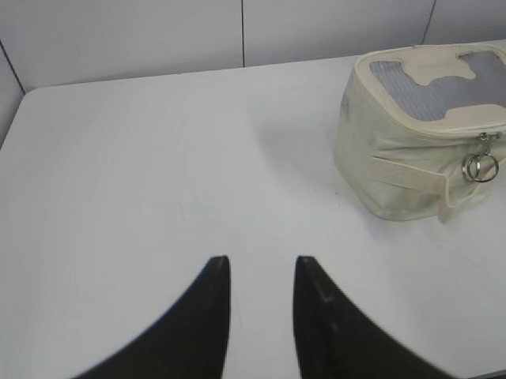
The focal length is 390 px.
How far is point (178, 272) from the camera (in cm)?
41.1
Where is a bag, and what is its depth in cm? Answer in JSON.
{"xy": [394, 182], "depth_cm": 42.8}
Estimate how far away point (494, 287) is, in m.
0.394
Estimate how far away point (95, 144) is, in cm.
56.7
